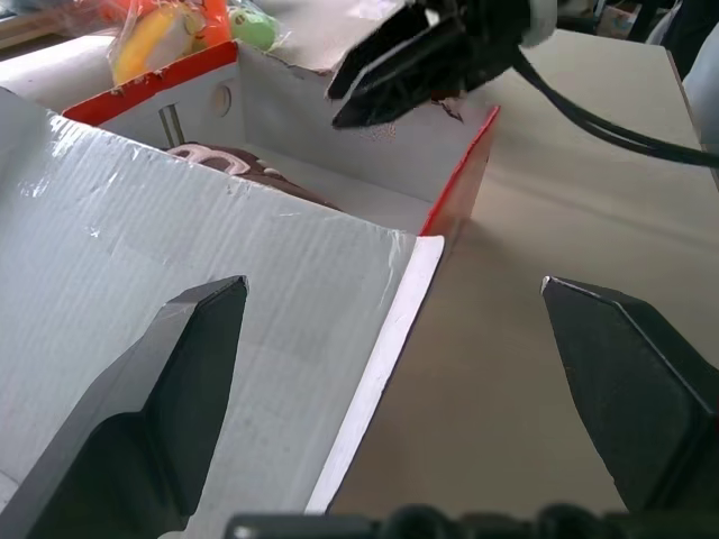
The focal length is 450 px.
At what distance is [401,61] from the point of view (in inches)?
7.64

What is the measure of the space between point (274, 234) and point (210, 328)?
0.079m

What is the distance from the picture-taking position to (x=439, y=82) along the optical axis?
203mm

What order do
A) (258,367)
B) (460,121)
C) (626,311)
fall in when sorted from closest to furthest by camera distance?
1. (626,311)
2. (258,367)
3. (460,121)

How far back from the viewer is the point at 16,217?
175mm

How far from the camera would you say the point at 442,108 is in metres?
0.257

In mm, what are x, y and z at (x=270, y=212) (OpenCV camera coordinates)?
(-32, -21, 157)

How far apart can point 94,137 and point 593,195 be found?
326 mm

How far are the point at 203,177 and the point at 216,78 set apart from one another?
172 mm

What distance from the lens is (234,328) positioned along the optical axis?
0.304 ft

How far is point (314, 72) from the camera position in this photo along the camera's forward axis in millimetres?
290

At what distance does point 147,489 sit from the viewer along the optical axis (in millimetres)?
63

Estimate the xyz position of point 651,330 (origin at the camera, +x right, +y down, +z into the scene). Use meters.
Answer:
(0.047, 0.010, 0.071)

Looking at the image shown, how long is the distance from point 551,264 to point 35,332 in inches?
10.53

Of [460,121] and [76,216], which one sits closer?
[76,216]

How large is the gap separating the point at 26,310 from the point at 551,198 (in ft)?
1.058

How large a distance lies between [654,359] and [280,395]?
3.94 inches

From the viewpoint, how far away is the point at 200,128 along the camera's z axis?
305 mm

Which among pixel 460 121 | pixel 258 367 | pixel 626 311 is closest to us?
pixel 626 311

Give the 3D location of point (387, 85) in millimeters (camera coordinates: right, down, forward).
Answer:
(13, -84, 199)

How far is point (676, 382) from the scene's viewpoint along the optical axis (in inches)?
2.47

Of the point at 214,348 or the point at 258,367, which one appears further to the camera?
the point at 258,367

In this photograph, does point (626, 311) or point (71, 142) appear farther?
point (71, 142)
